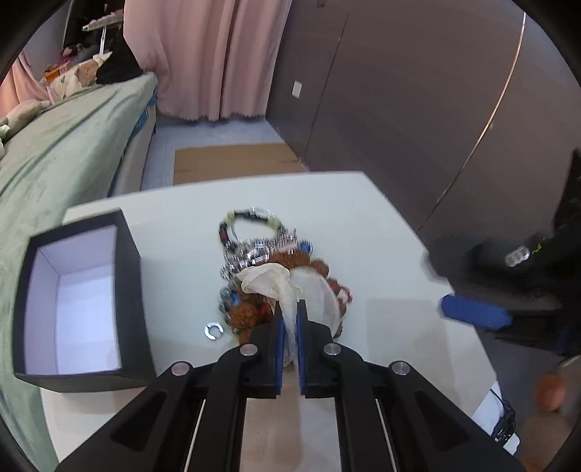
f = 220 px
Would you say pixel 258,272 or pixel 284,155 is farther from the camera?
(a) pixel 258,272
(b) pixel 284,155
b

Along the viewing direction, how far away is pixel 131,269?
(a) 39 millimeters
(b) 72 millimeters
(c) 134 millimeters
c

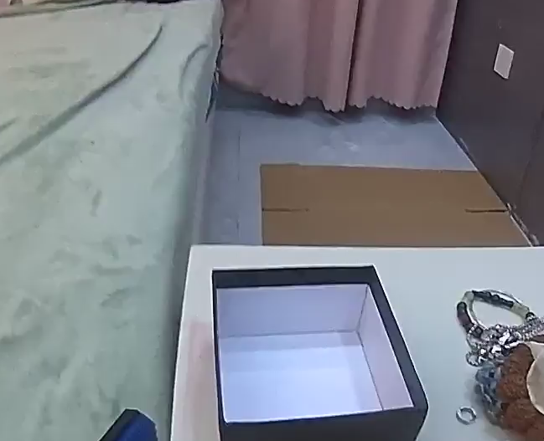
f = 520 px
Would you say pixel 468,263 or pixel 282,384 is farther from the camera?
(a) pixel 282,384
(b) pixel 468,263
b

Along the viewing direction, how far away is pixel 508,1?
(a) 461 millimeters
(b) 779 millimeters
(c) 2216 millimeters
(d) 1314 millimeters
d

